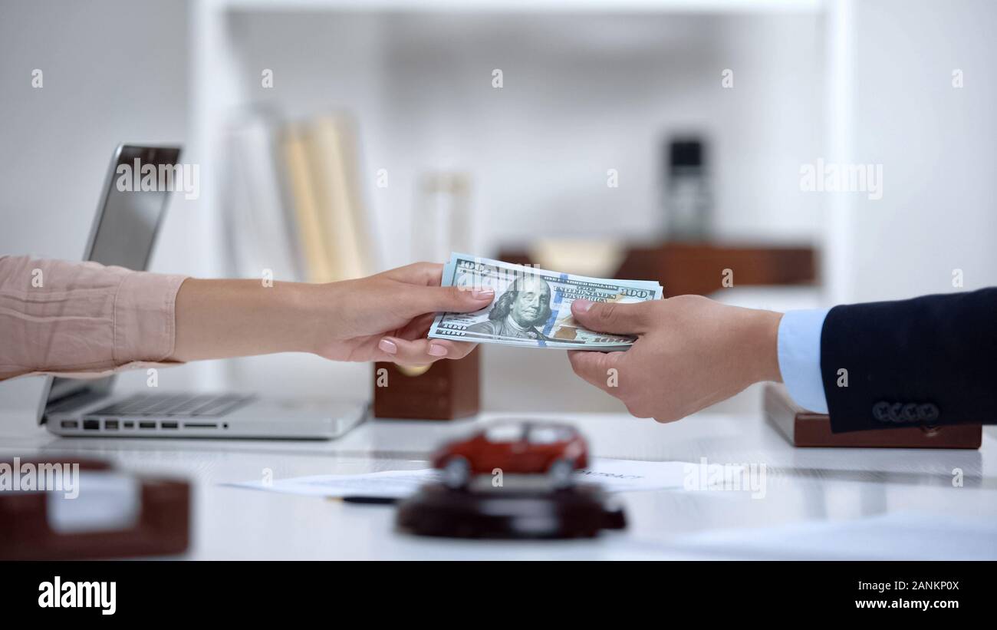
Check which is bigger: the white paper document @ x=418, y=477 or the 100 dollar bill @ x=532, y=305.
the white paper document
Could you estimate how far the 100 dollar bill @ x=532, y=305 is from the camera? Answer in centimeters. No need to be exact. Don't use digits.
eighty-six centimetres
What's the camera's distance to the wooden block on desk @ x=873, y=439? Answer in centimeters. No need to be exact. Don't use digits.
eighty-eight centimetres
